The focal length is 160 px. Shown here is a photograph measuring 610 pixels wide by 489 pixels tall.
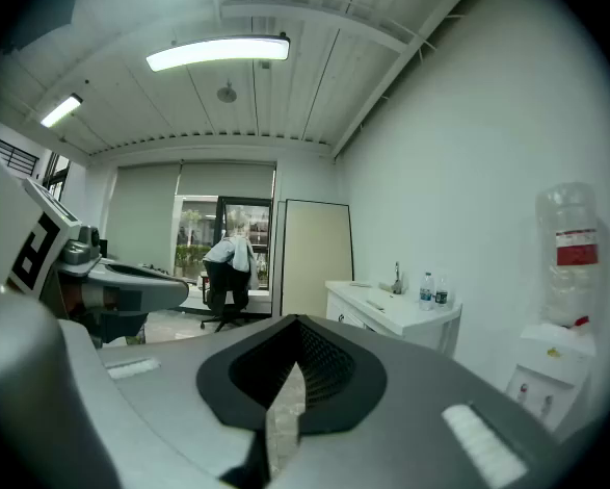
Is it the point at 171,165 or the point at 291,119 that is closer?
the point at 291,119

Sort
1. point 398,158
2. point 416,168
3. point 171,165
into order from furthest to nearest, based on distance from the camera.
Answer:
point 171,165, point 398,158, point 416,168

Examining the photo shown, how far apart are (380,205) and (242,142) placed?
2.343m

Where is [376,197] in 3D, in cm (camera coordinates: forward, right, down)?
(157.1, 77.3, -50.7)

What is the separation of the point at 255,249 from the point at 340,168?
6.622ft

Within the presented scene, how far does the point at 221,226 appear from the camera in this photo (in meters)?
2.506

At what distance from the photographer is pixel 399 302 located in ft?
3.080

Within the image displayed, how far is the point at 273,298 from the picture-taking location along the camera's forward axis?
209.7 cm

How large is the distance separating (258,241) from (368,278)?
186.0 cm

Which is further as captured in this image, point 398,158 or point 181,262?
point 181,262

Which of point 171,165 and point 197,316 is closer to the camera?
point 197,316

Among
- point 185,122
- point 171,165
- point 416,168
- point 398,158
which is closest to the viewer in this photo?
point 416,168

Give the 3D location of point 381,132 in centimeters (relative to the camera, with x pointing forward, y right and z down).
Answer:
(139.7, 84.3, -121.2)

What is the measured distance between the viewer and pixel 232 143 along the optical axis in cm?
218.9

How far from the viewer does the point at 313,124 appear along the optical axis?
6.502ft

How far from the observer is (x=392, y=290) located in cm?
117.5

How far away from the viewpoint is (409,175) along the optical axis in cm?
110.2

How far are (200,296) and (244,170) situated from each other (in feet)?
7.286

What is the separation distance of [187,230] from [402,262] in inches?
127.56

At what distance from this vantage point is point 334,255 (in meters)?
2.021

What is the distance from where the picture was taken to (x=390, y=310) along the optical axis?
0.768 metres

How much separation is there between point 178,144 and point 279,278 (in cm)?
288.6

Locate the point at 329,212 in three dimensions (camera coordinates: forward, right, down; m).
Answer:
(2.153, 0.349, -0.443)
